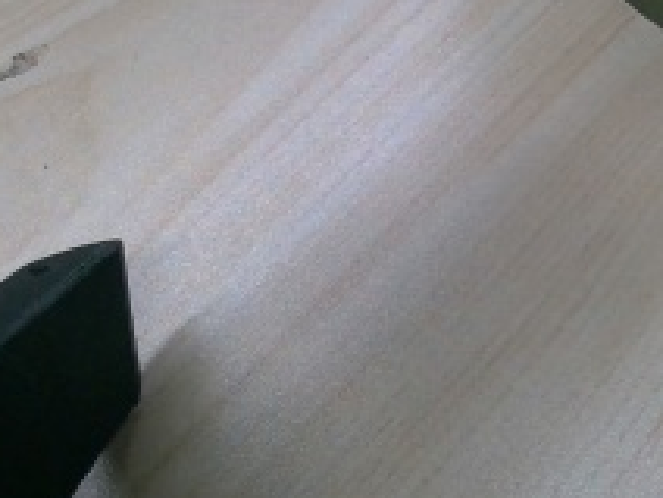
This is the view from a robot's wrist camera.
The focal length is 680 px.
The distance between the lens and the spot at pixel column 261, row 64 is 123 mm.
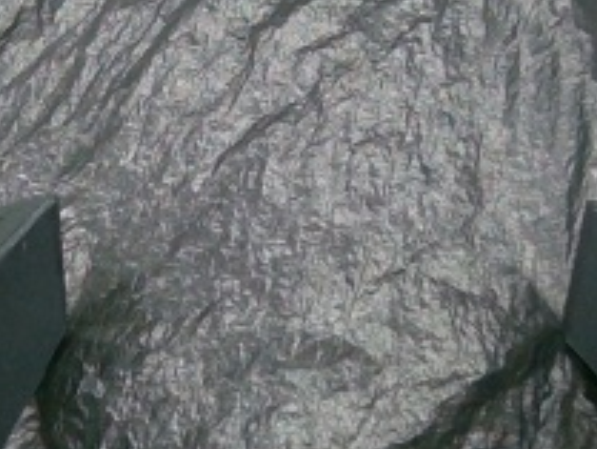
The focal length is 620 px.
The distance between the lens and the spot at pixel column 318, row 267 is 106 mm.
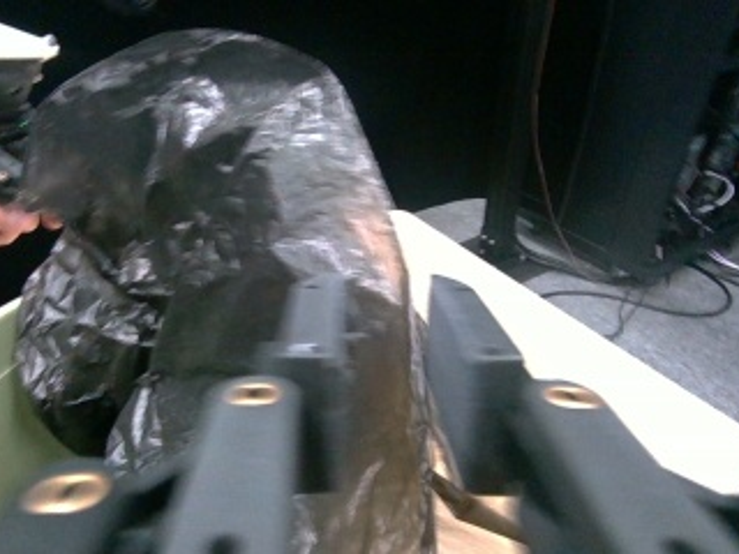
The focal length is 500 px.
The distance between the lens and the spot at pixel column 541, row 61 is 1432 mm.
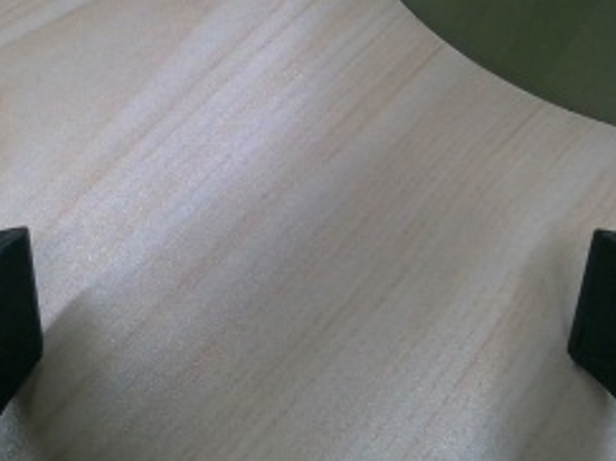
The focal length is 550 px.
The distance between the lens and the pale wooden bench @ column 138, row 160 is 110 mm.
